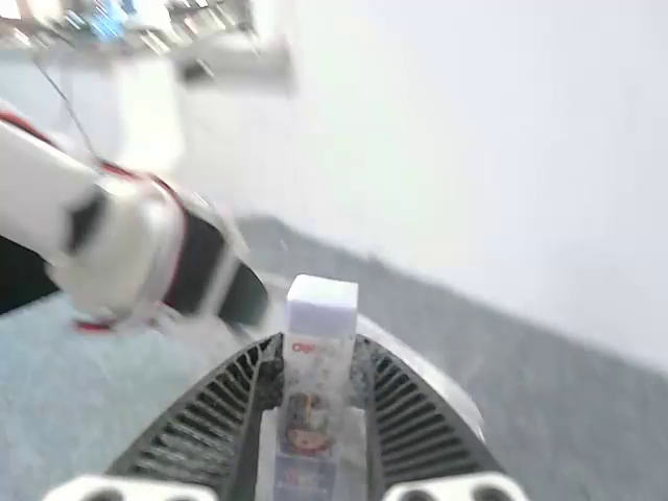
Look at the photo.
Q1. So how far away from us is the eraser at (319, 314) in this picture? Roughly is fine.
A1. about 12 centimeters

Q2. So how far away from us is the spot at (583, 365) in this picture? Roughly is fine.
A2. about 46 centimeters

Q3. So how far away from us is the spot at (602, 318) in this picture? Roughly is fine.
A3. about 50 centimeters

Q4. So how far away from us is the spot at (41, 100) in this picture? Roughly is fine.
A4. about 121 centimeters

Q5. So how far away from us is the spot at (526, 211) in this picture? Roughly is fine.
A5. about 51 centimeters

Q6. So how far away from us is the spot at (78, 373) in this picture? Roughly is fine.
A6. about 47 centimeters

